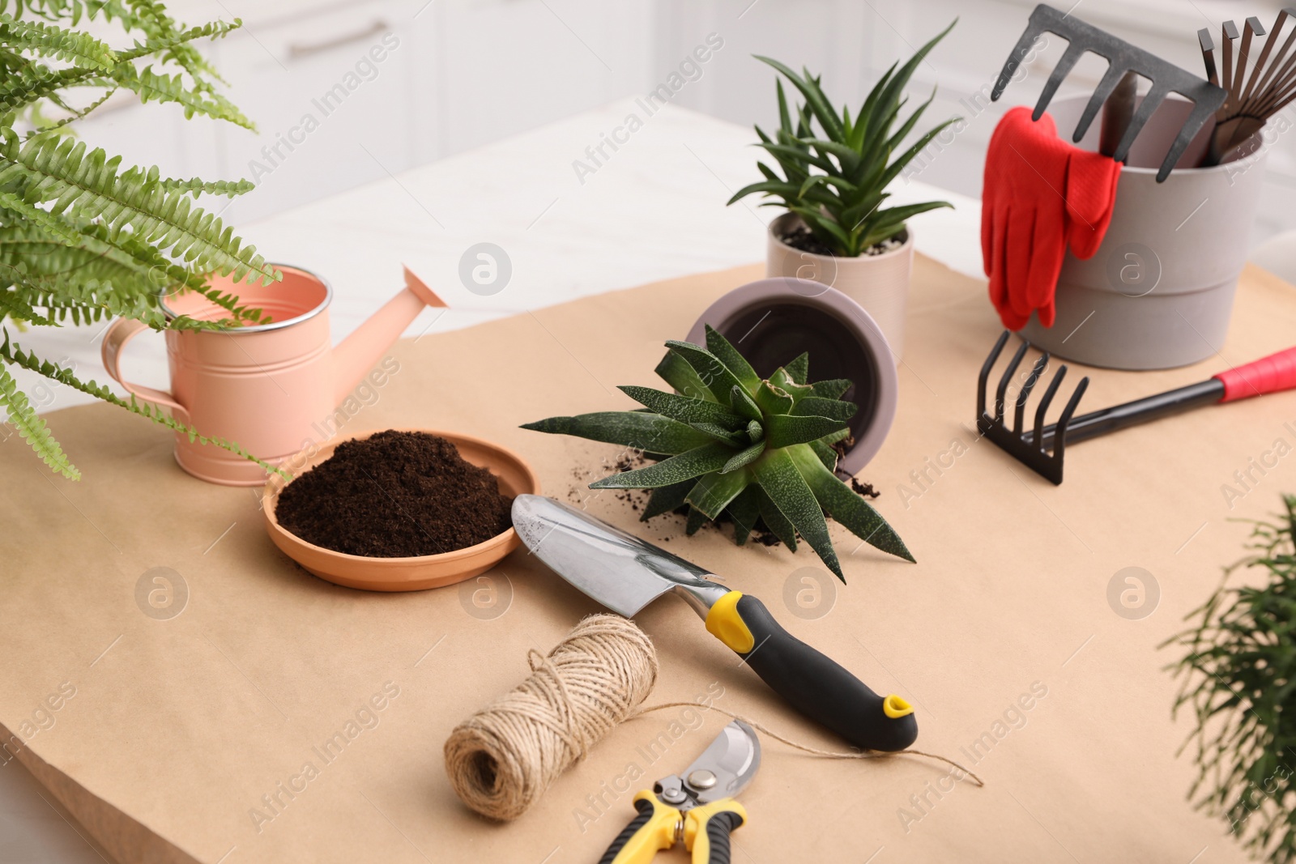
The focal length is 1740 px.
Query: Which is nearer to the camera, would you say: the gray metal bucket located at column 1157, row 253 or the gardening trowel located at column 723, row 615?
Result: the gardening trowel
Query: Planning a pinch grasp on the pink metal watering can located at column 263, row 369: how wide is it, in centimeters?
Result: I'd estimate 11 cm.
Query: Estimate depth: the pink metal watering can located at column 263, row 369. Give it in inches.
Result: Approximately 41 in.
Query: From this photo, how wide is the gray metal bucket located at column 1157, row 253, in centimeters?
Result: Somewhere near 18 cm.
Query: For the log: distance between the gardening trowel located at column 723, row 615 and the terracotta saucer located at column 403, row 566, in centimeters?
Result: approx 18 cm
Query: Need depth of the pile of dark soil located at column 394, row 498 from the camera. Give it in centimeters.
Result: Roughly 99 cm.
